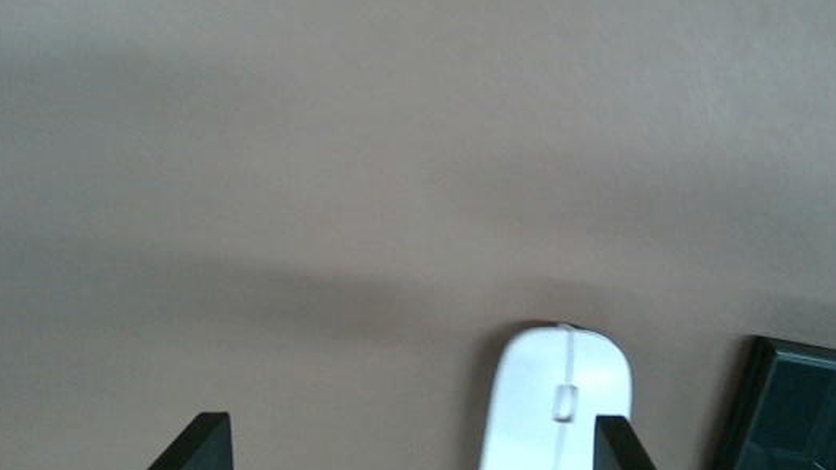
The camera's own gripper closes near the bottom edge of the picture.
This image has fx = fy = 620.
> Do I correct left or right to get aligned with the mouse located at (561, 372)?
Right
